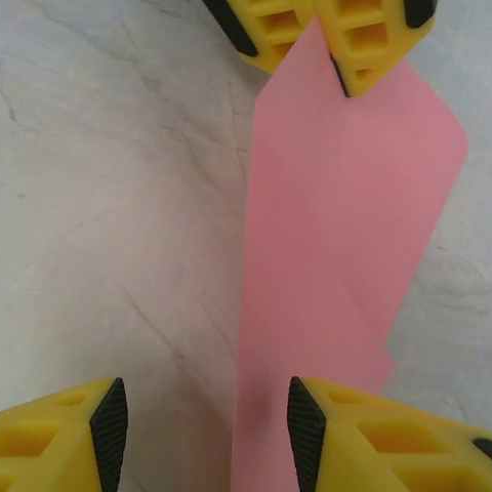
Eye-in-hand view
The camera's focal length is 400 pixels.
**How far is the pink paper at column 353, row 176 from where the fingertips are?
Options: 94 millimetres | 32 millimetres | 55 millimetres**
94 millimetres

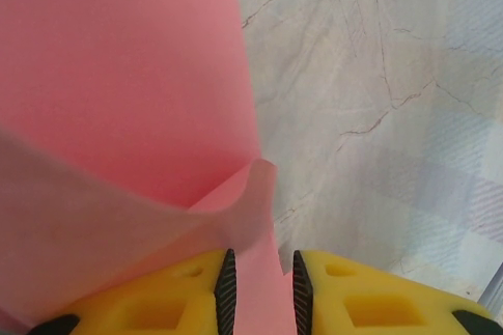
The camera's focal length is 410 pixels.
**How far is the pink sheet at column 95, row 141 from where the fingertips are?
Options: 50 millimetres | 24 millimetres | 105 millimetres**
50 millimetres

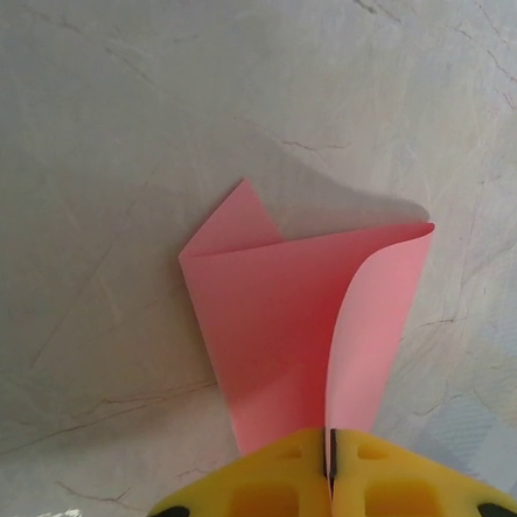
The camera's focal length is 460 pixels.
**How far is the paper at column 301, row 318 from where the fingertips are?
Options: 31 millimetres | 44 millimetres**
31 millimetres

